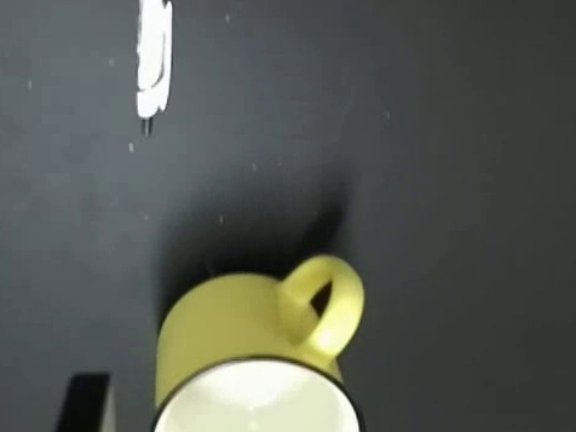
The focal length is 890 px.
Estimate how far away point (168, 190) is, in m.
0.42
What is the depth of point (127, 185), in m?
0.42
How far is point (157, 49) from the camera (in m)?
0.39
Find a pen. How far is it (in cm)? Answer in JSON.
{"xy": [156, 12], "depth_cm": 38.1}
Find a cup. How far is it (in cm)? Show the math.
Position in the image: (259, 427)
Edge pixels: (156, 388), (346, 391)
Span in pixels = √((346 - 156)² + (391 - 388)²) = 190 px
Physical span ≈ 8.2 cm
Depth = focal length · physical span / span in pixels = 890 · 8.2 / 190 = 38.4 cm
